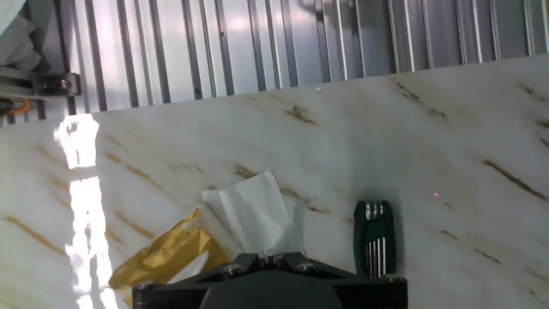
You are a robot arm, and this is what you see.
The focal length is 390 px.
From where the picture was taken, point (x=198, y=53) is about 48 centimetres away.
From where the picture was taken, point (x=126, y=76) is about 49 centimetres away.
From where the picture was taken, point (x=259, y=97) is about 48 centimetres away.
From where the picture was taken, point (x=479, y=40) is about 47 centimetres away.
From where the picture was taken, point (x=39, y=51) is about 48 centimetres away.
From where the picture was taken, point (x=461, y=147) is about 47 centimetres away.
